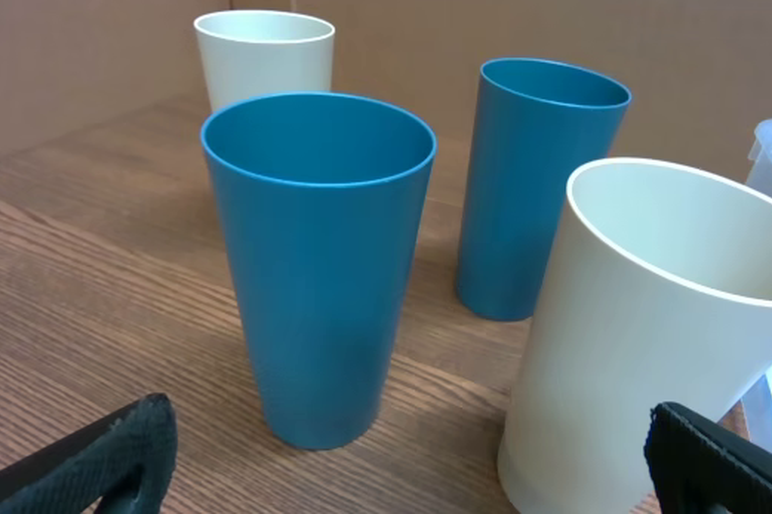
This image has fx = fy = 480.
For the arm to point straight at the blue cup at <320, 156>, its up/down shift in the gripper's own frame is 0.9 centimetres up.
Centering the tool tip on the blue cup at <320, 156> calls for a sideways translation of 4.7 centimetres left.
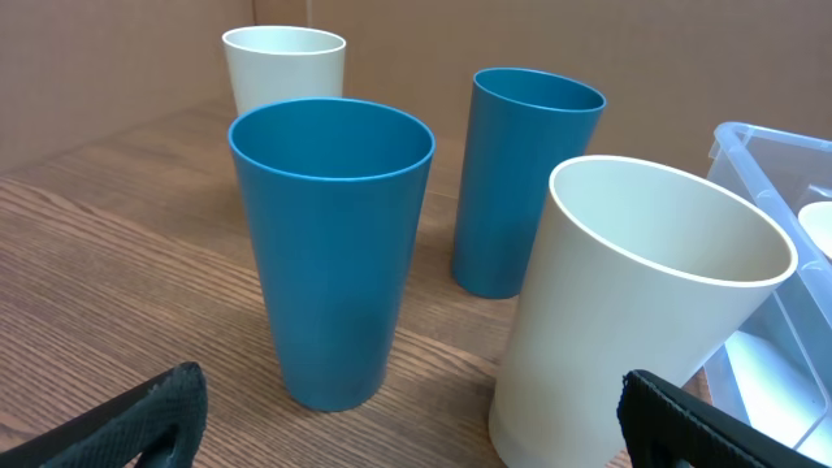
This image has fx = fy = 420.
For the arm to point straight at the light blue cup at <333, 154>, its up/down shift in the gripper's own frame is 0.9 centimetres up.
Centering the tool tip on the container at <770, 368> calls for a sideways translation of 27.2 centimetres right.
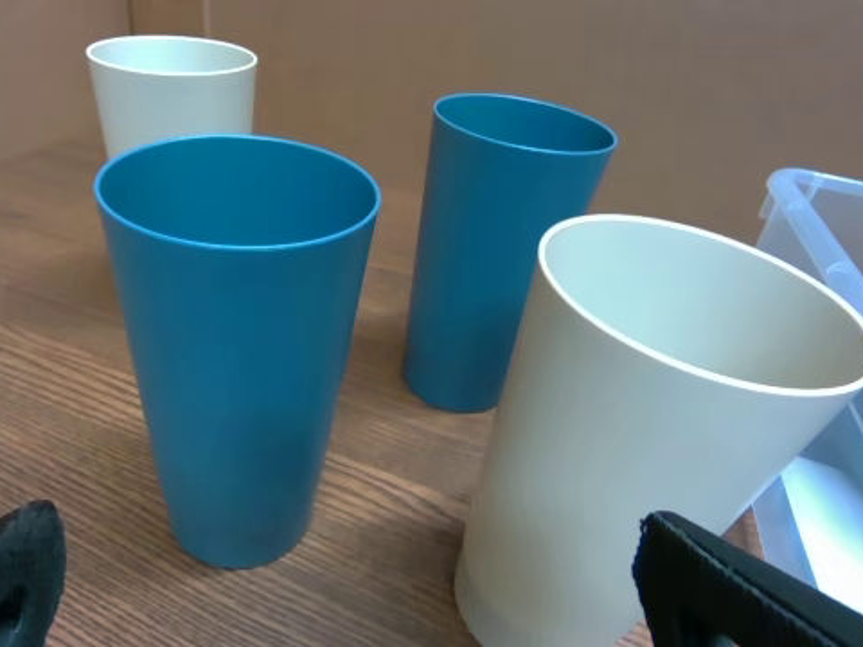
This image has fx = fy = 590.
For the arm to point straight at the light blue cup at <240, 212>, its up/down shift in the gripper's own frame is 0.9 centimetres up.
Centering the tool tip on the light blue cup at <240, 212> calls for a sideways translation of 4.7 centimetres left.
